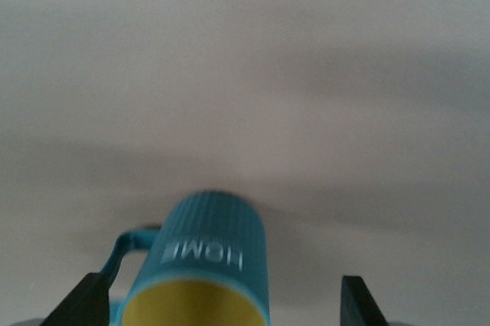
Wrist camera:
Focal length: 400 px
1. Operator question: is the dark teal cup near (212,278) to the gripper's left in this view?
yep
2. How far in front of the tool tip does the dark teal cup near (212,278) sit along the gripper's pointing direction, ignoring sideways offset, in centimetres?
3.8 cm
